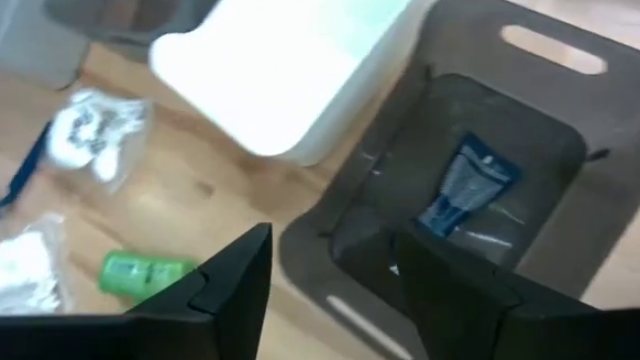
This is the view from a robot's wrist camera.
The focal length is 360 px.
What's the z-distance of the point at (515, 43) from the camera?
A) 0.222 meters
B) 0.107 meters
A
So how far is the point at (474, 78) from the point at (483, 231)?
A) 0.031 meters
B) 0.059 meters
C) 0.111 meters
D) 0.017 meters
C
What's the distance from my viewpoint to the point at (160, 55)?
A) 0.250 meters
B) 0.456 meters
A
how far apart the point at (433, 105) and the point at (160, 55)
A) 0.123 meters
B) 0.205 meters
B
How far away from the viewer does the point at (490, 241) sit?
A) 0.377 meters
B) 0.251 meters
B
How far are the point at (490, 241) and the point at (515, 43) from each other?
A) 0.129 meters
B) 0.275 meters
A
